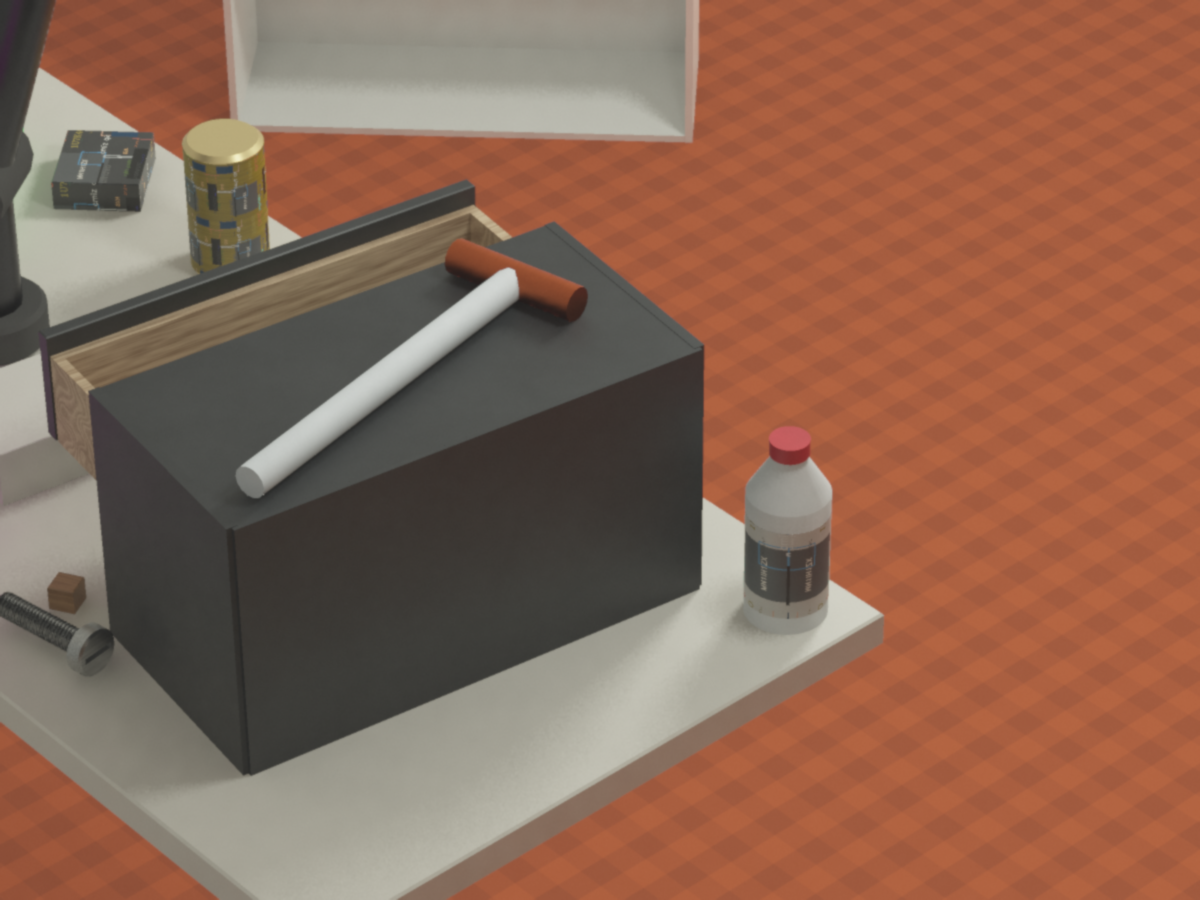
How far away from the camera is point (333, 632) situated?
9.971 feet

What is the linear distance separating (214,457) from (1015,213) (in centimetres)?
226.0

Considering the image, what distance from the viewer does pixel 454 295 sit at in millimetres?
3166

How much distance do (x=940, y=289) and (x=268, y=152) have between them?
84.6 centimetres

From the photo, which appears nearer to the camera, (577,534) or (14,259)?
(577,534)

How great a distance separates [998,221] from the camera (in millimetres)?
5102

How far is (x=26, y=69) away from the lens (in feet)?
10.93

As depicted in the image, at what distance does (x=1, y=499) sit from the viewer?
3.32 meters

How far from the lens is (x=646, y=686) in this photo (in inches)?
123.74

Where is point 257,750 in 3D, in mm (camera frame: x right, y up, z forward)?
(-241, -211, 3055)

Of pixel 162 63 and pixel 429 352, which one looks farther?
pixel 162 63

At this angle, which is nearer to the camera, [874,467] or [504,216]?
[874,467]

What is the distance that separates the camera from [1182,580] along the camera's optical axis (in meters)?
4.54

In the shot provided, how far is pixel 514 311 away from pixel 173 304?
0.26 metres

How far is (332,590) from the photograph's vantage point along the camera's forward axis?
301.8cm

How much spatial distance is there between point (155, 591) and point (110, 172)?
2.188 feet

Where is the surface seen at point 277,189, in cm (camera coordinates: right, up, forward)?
(-38.3, 31.0, 516.7)
